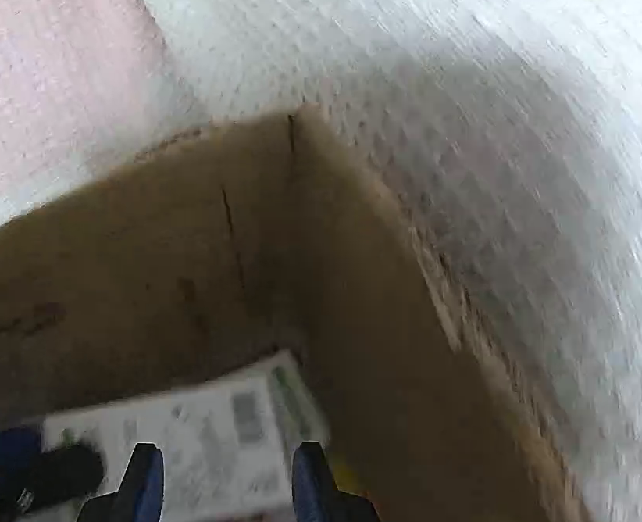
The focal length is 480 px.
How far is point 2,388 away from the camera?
0.152 m

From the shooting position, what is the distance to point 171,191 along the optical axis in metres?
0.140

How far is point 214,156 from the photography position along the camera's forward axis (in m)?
0.141

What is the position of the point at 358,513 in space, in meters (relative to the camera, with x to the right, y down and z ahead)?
(0.010, 0.051, 0.089)

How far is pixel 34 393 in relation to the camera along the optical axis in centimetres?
16.4

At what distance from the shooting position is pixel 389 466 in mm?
170

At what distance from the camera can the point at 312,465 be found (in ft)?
0.336

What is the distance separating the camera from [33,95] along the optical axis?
29.4 centimetres

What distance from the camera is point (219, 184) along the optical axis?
148mm

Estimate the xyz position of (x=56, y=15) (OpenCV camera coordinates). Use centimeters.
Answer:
(-17.1, -18.1, 26.9)

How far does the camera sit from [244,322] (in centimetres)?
20.2
